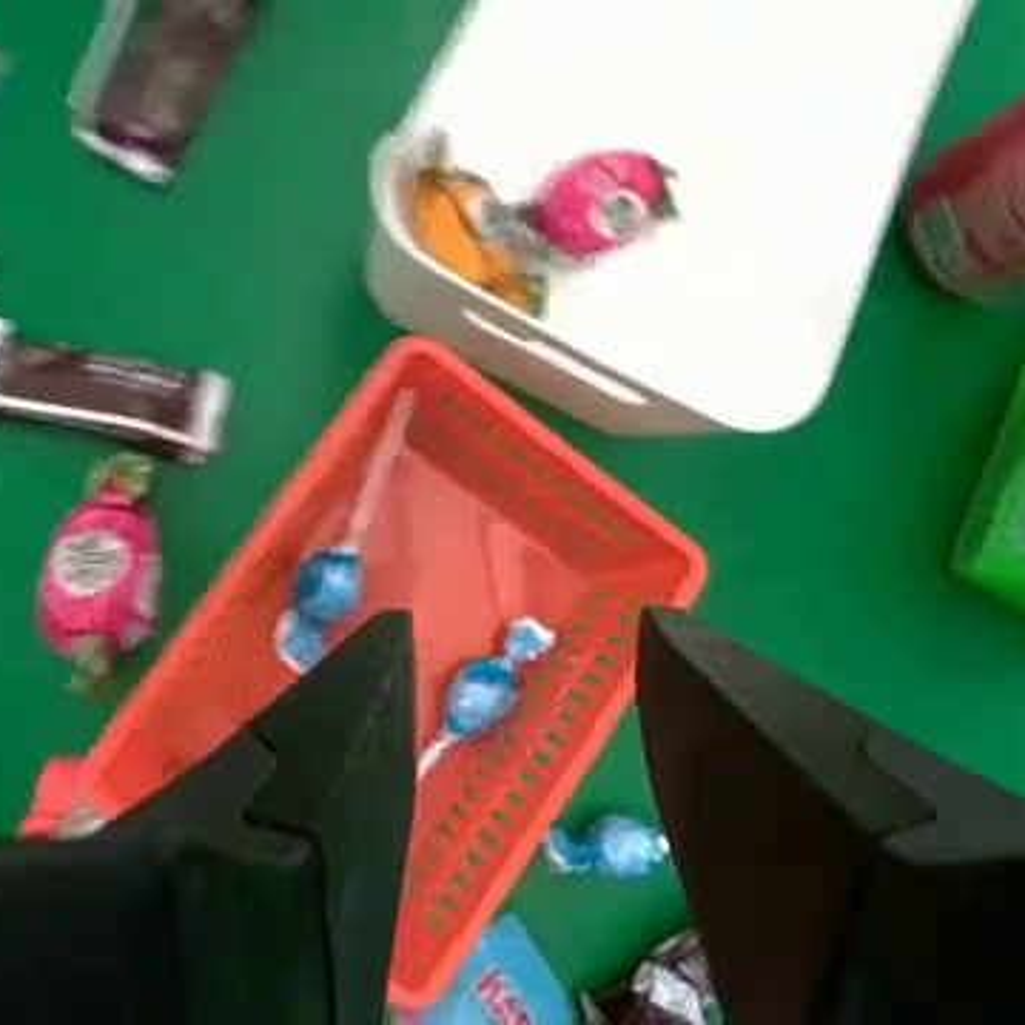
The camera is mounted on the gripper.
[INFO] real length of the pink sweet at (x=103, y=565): 7.2 centimeters
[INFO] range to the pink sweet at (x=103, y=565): 27.4 centimeters
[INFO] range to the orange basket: 31.7 centimeters
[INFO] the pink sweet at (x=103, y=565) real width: 3.3 centimeters
